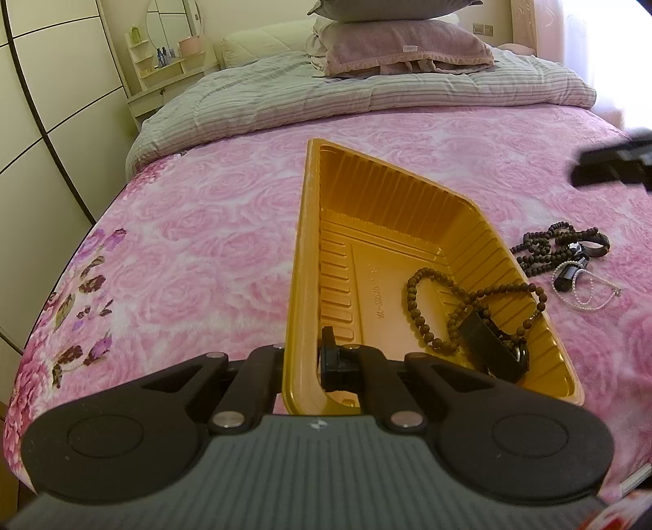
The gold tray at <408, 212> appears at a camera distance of 0.324 m.
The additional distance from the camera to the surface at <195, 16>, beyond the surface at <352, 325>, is 1.208 m.
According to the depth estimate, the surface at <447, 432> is 0.050 m from the camera.
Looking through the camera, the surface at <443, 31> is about 0.607 m away.
